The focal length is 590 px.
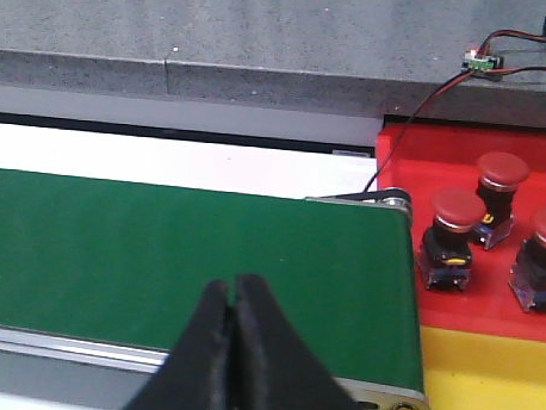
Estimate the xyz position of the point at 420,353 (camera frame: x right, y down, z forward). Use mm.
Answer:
(83, 84, 351)

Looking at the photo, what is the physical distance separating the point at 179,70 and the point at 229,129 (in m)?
0.089

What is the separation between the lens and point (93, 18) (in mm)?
647

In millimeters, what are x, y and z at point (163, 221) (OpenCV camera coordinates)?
(-80, 12, 427)

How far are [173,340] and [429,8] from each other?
51.9 cm

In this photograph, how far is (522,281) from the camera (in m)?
0.462

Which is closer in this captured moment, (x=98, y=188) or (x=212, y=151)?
(x=98, y=188)

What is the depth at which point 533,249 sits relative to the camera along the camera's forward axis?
444mm

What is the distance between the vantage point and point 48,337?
0.349 m

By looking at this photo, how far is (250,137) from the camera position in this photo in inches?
24.78

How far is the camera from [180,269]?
39.2 centimetres

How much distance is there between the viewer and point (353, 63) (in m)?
0.574

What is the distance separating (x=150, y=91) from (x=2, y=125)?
19.1 centimetres

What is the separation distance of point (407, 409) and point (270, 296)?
258 mm

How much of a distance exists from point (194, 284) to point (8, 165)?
317 millimetres

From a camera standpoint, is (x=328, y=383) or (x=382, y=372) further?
(x=382, y=372)

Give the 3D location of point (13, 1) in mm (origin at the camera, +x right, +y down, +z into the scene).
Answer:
(-315, -247, 683)

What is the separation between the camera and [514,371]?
0.415 meters

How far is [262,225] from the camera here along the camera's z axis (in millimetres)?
427

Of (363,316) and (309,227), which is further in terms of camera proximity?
(309,227)

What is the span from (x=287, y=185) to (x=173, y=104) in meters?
0.153

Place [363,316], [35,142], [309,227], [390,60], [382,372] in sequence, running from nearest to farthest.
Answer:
1. [382,372]
2. [363,316]
3. [309,227]
4. [390,60]
5. [35,142]

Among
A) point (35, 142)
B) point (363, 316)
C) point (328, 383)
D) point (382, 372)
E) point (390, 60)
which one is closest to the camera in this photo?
point (328, 383)
